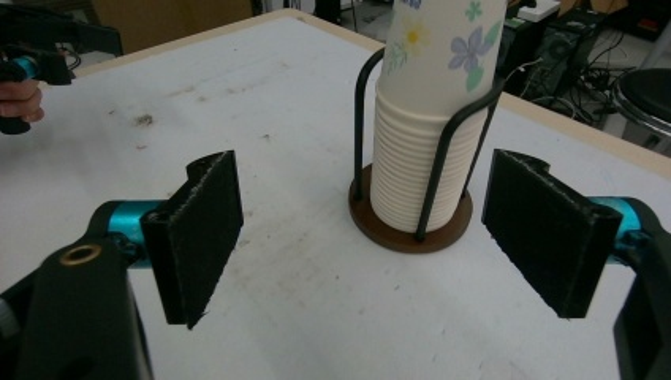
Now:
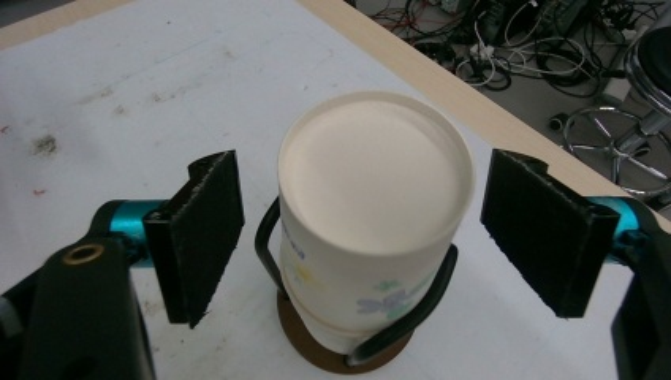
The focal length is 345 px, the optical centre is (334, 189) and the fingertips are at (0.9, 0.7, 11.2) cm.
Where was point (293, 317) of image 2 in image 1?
[366, 210]
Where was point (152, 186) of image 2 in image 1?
[232, 141]
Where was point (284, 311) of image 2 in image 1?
[356, 212]
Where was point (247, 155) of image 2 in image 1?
[309, 122]
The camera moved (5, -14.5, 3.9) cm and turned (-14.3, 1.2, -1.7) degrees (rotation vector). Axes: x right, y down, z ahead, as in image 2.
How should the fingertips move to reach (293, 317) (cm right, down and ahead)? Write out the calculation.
Same point in image 1: (366, 210)
Lens distortion: small
Corrected for the turn = (366, 210) rotated by (14.3, -1.2, 1.7) degrees = (360, 124)
Disparity in y = 124 − 317 = -193 px
Pixels from centre = 124 − 189 = -65 px
Depth = (focal length × move down − pixels from centre × move ahead) ÷ disparity = (345 × (-14.5) − (-65) × 3.9) ÷ (-193) = (-5002.5 − (-253.5)) ÷ (-193) = -4749 ÷ (-193) = 24.6 cm
Right of the camera = (x − centre x) × depth ÷ focal length = (293 − 334) × 24.6 ÷ 345 = -2.9 cm
Down from the camera = (y − centre y) × depth ÷ focal length = (317 − 189) × 24.6 ÷ 345 = 9.1 cm
Offset = (right, down, depth) − fingertips = (-2.9, 9.1, 24.6) − (0.9, 0.7, 11.2) = (-3.8, 8.4, 13.4) cm
Between the fingers? no
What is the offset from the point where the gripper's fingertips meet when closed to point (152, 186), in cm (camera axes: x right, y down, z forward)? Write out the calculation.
Same point in image 1: (232, 141)
Lens distortion: small
Corrected for the turn = (232, 141) rotated by (14.3, -1.2, 1.7) degrees = (219, 44)
Disparity in y = 44 − 186 = -142 px
Pixels from centre = 44 − 189 = -145 px
Depth = (focal length × move down − pixels from centre × move ahead) ÷ disparity = (345 × (-14.5) − (-145) × 3.9) ÷ (-142) = (-5002.5 − (-565.5)) ÷ (-142) = -4437 ÷ (-142) = 31.2 cm
Right of the camera = (x − centre x) × depth ÷ focal length = (152 − 334) × 31.2 ÷ 345 = -16.5 cm
Down from the camera = (y − centre y) × depth ÷ focal length = (186 − 189) × 31.2 ÷ 345 = -0.3 cm
Offset = (right, down, depth) − fingertips = (-16.5, -0.3, 31.2) − (0.9, 0.7, 11.2) = (-17.4, -1.0, 20.0) cm
Between the fingers? no
